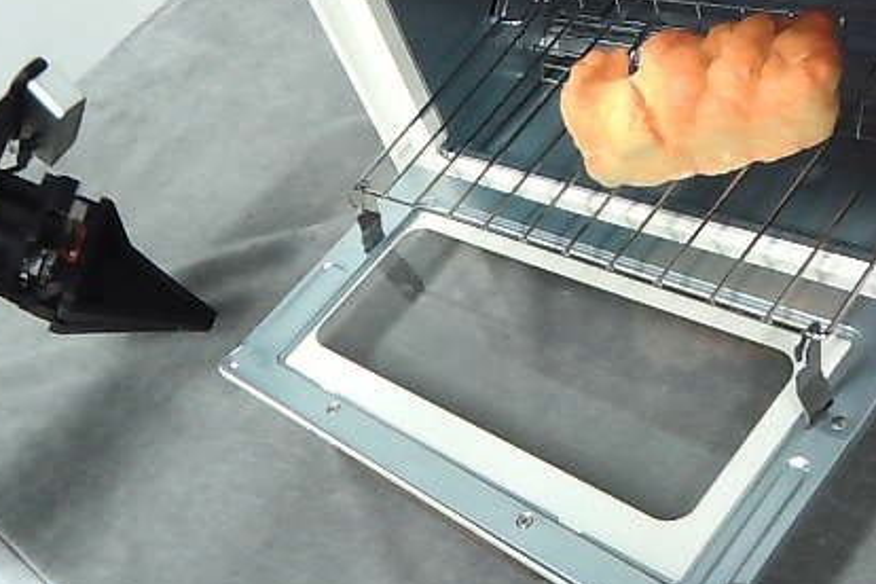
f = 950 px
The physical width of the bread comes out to 0.057 m.
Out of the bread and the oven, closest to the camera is the bread.
